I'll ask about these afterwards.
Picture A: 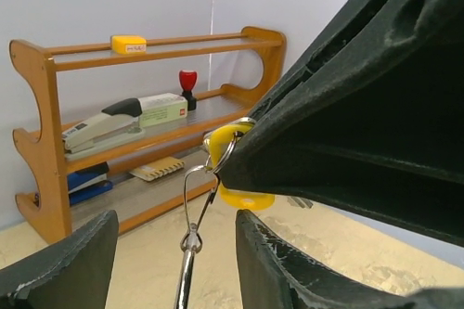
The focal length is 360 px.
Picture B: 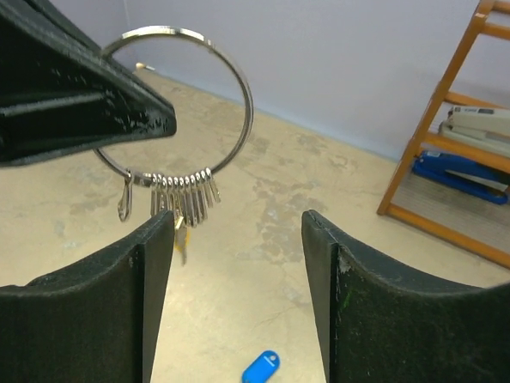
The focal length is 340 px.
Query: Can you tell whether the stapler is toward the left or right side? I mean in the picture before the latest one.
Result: left
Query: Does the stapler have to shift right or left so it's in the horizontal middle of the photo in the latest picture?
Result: left
